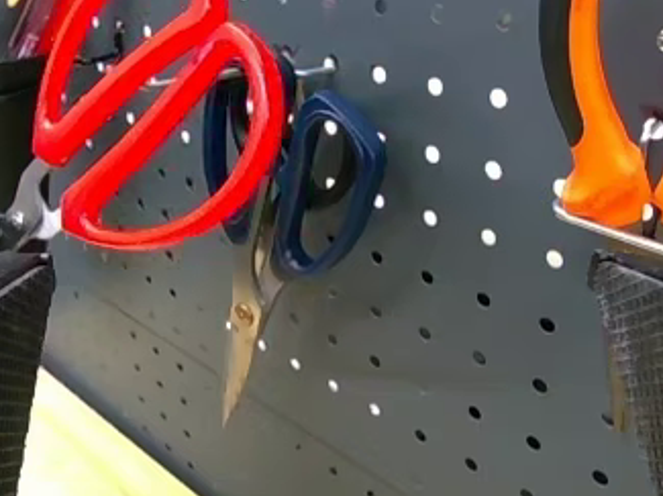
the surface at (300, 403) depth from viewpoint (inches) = 15
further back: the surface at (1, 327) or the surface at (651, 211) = surface at (651, 211)
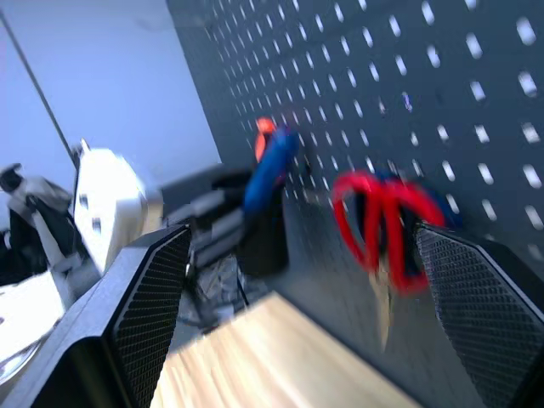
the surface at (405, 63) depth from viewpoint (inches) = 8
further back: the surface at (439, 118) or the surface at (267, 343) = surface at (267, 343)
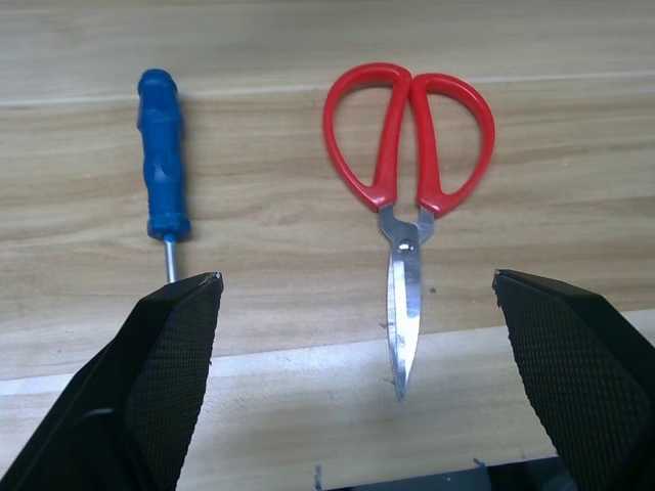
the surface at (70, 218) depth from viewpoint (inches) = 8
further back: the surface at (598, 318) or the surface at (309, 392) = surface at (309, 392)
